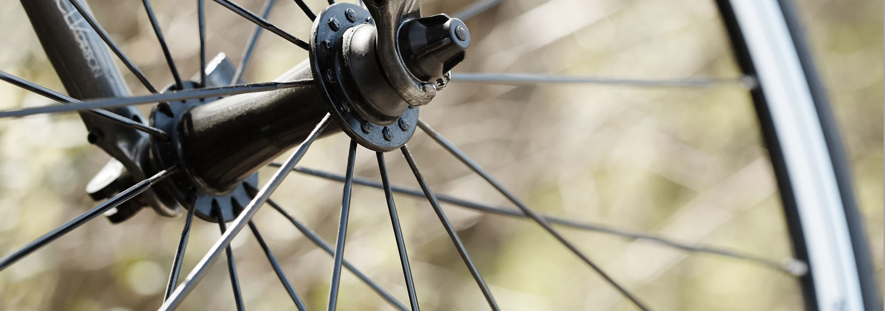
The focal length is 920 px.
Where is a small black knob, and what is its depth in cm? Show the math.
Pixel: (433, 45)
Opposite edges: (404, 60), (466, 27)
Size in pixels = √((466 − 404)² + (60 − 27)²) = 70 px
True size ≈ 1.6 cm
Depth = focal length × true size / size in pixels = 920 × 1.6 / 70 = 21.0 cm
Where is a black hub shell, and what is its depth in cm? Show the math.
Pixel: (184, 177)
Opposite edges: (156, 106), (225, 221)
Size in pixels = √((225 − 156)² + (221 − 106)²) = 134 px
True size ≈ 3.7 cm
Depth = focal length × true size / size in pixels = 920 × 3.7 / 134 = 25.4 cm
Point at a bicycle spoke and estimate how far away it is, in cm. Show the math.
Pixel: (575, 225)
Opposite edges: (274, 162), (805, 268)
Size in pixels = √((805 − 274)² + (268 − 162)²) = 541 px
True size ≈ 18.7 cm
Depth = focal length × true size / size in pixels = 920 × 18.7 / 541 = 31.8 cm
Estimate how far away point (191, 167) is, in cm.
25.2
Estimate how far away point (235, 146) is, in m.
0.245
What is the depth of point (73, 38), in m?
0.254
